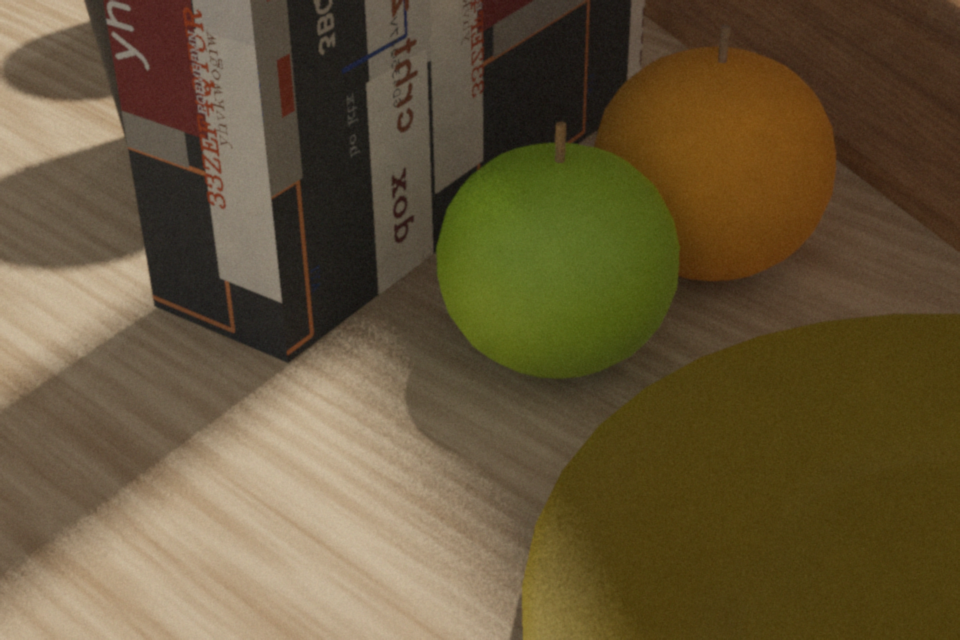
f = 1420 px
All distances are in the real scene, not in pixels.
Euclidean the spot at (223, 33)–the spot at (857, 304)	19.4cm
sensor-to-spot at (908, 198) distance	44.8cm
estimated 3D distance, the spot at (908, 198) to the spot at (523, 81)	12.6cm
